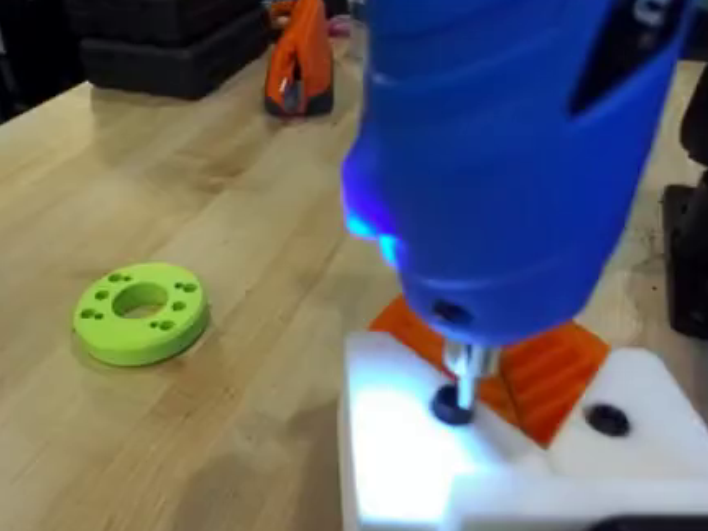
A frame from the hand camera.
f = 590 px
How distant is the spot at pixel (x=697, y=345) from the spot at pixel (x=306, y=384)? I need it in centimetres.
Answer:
Roughly 26.0 centimetres.
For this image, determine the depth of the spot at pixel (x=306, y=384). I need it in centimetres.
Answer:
Roughly 37.0 centimetres.
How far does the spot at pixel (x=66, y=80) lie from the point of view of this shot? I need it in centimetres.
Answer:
Roughly 235.8 centimetres.
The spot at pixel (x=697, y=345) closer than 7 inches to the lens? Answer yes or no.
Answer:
No.
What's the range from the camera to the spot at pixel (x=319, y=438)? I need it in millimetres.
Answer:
Roughly 339 millimetres.
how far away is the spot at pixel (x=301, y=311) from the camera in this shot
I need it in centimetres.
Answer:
Roughly 42.3 centimetres.
